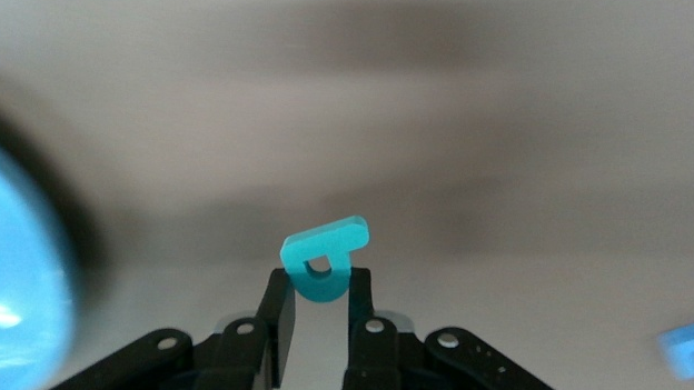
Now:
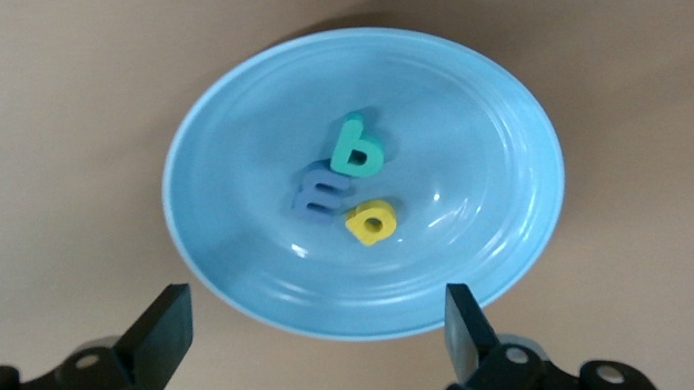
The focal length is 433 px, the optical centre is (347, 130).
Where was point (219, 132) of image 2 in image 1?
out of view
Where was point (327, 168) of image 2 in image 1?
out of view
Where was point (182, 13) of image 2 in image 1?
out of view
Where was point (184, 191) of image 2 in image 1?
out of view
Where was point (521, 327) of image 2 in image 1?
out of view
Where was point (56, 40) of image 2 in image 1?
out of view
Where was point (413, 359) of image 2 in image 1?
out of view
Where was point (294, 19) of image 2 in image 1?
out of view
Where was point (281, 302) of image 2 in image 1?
out of view
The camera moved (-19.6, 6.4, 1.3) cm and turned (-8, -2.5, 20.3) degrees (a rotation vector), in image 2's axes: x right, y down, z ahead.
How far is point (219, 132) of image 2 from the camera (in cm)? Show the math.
In image 1: out of view, so can't triangulate
Depth by eye ~ 20.5 cm
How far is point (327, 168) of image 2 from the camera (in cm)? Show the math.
In image 1: out of view, so can't triangulate
Depth by eye ~ 22.0 cm
